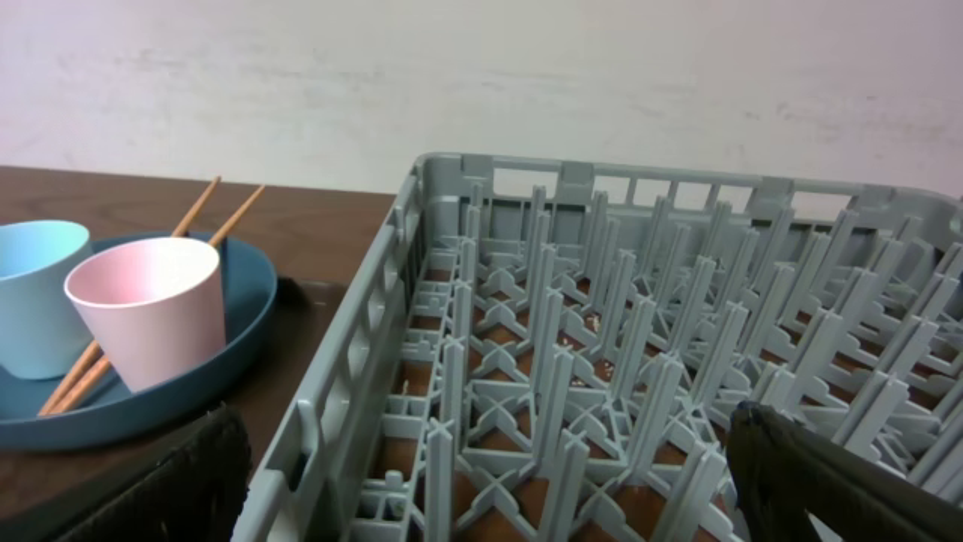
Give the lateral move that would center the gripper on the pink cup. Measure in centimetres. Roughly is fine.

18 left

How far ahead of your fingertips is the pink cup, counting only the way the gripper faces? Measure in centimetres. Roughly is fine. Just the number.

15

